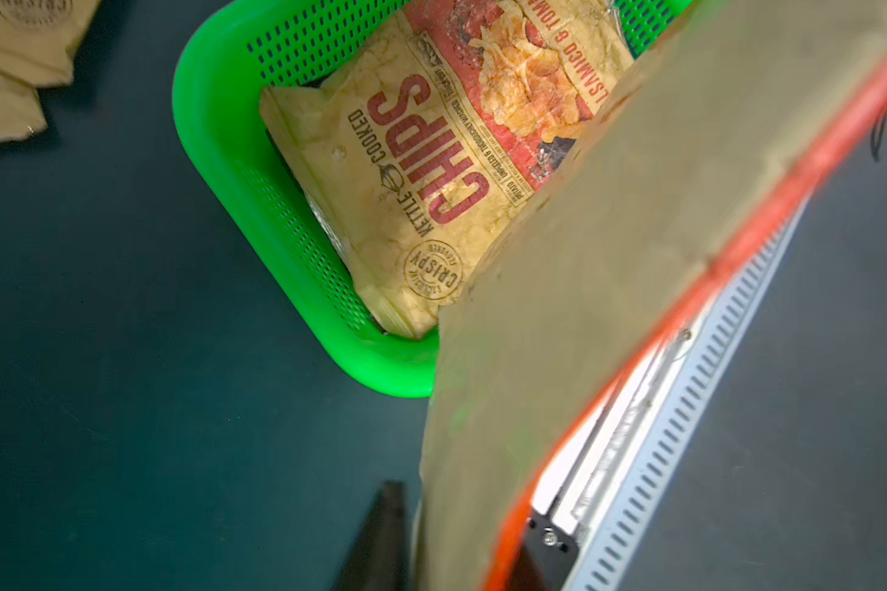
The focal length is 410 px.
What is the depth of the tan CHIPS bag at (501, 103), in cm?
32.3
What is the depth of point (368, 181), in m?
0.302
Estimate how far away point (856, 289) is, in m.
0.431
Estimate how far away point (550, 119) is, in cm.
32.6
